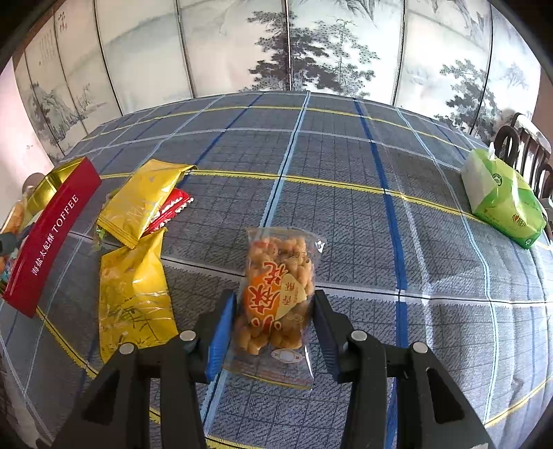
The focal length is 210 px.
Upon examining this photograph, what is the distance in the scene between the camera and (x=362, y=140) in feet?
0.811

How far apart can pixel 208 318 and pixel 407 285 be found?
0.128m

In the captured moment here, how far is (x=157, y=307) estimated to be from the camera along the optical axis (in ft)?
0.374

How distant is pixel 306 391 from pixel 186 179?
0.216m

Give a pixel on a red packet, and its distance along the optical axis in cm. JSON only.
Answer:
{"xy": [171, 207], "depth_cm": 17.0}

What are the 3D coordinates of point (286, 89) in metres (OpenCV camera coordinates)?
(0.060, -0.644, 0.753)

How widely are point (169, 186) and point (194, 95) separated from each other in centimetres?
100.5

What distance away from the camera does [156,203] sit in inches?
6.06

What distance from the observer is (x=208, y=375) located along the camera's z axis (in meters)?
0.061

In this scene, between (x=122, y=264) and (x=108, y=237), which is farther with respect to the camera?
(x=108, y=237)

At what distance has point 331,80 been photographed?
27.18 inches

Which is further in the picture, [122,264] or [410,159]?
[410,159]

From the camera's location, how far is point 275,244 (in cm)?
12.3

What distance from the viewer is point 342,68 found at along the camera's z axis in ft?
2.080

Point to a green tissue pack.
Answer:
(505,200)

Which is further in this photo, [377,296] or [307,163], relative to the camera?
[307,163]

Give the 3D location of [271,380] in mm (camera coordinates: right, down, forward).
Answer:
(-1, 78, 98)

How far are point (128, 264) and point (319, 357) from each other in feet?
0.458

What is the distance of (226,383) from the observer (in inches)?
3.83
